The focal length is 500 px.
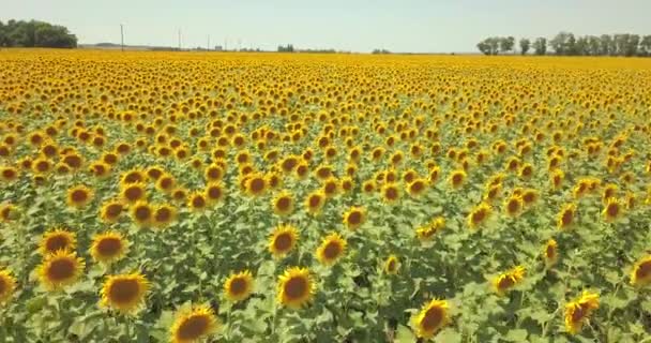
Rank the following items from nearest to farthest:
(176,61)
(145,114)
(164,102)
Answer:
1. (145,114)
2. (164,102)
3. (176,61)

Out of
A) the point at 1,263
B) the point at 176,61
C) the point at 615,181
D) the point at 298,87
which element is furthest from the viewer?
the point at 176,61

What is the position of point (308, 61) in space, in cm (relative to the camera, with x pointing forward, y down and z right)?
(4044, -893, -135)

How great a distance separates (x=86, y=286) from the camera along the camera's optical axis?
380 centimetres

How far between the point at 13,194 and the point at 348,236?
15.1ft

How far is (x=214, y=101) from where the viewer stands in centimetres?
1296

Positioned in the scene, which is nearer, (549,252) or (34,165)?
(549,252)

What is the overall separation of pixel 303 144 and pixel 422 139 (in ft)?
8.55

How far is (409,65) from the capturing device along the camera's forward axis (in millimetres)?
36594

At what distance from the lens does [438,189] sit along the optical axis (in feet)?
22.5

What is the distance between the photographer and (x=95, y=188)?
6.80 meters

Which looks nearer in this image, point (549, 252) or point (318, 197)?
point (549, 252)

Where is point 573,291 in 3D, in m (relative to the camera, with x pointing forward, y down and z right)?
(4.73, 1.14, 2.36)

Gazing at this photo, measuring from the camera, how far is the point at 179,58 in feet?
134

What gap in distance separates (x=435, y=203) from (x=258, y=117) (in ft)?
21.2

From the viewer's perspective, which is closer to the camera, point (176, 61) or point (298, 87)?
point (298, 87)

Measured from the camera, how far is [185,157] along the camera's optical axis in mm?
7508

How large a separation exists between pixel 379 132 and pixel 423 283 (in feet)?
19.8

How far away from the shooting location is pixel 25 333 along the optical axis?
3.77 m

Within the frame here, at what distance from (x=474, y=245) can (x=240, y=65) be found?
2912 centimetres

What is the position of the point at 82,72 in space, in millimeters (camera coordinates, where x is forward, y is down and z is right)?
(21109, -4208, -10303)

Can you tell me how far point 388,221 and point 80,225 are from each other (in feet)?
11.5

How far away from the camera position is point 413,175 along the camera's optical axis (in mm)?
6387
